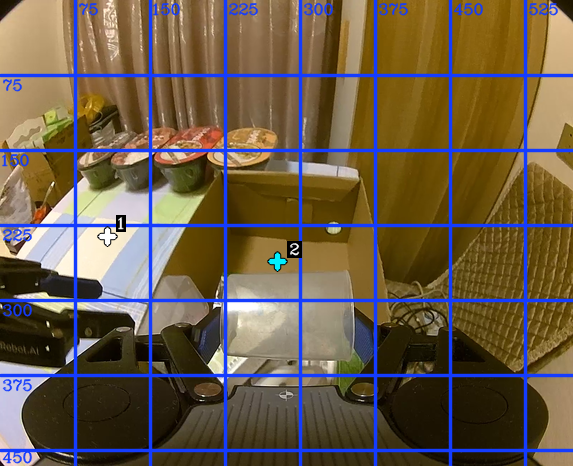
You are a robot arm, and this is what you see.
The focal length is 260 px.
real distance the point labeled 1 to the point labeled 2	0.348 m
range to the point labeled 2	0.426 m
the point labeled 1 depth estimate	0.463 m
